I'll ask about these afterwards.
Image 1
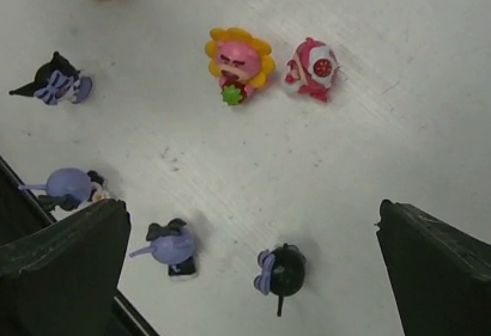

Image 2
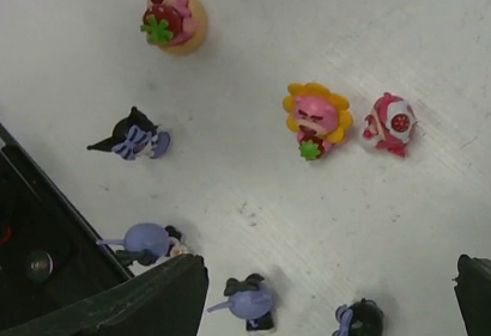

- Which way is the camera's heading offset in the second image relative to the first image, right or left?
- left
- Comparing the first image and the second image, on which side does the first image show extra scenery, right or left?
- right
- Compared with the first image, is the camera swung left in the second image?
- yes
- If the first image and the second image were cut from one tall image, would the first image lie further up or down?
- down
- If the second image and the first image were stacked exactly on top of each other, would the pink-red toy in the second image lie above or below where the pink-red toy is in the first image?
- below
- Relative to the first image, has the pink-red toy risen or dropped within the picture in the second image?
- dropped
